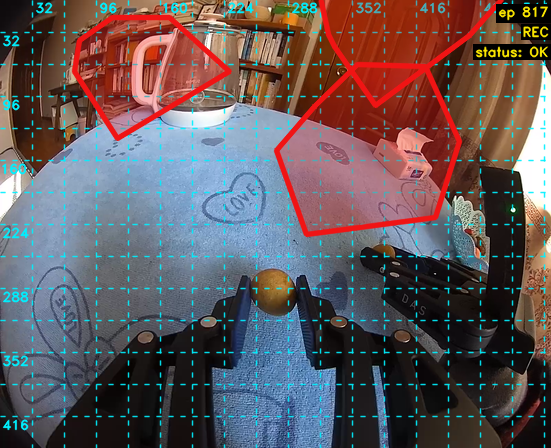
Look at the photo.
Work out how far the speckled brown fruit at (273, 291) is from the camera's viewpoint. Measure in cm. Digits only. 10.5
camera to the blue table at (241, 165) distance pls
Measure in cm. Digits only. 24.7
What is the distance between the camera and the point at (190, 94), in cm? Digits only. 26.7
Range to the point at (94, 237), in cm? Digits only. 13.2
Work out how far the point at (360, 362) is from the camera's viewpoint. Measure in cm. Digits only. 5.4
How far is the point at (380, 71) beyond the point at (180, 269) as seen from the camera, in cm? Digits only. 70.7
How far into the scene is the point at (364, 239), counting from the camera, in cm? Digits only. 21.6
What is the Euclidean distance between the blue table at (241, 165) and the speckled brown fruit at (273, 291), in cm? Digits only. 18.2
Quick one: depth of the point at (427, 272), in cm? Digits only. 15.4
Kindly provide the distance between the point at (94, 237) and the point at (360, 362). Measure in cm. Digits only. 19.9
